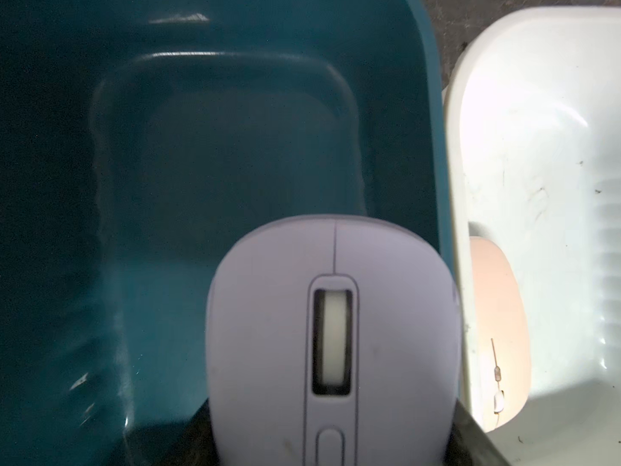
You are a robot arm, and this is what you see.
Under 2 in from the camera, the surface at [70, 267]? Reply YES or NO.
NO.
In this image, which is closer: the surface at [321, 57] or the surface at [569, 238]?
The surface at [321, 57] is nearer the lens.
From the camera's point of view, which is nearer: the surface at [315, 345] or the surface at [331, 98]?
the surface at [315, 345]
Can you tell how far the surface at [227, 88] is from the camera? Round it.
It's 6 in away.
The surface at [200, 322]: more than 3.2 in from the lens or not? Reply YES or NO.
YES.
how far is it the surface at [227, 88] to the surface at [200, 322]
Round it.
My estimate is 5 in.
